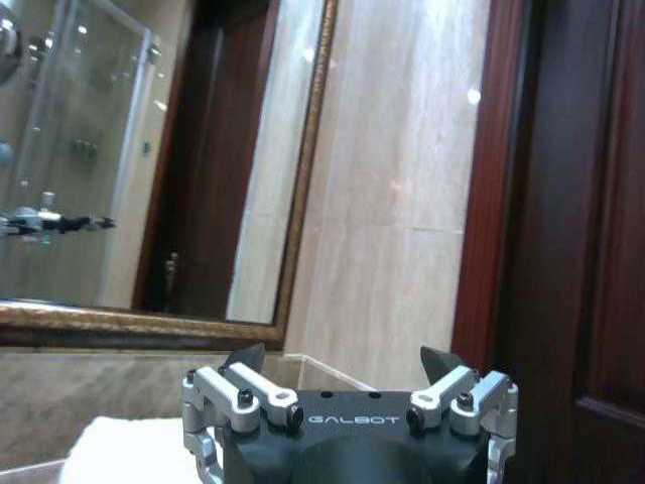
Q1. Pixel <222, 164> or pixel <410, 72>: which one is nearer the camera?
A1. Pixel <410, 72> is closest.

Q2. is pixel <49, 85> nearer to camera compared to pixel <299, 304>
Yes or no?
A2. No

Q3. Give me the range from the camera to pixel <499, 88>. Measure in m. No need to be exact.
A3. 0.6 meters or so.

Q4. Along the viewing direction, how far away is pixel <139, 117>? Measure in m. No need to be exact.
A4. Around 1.9 meters.

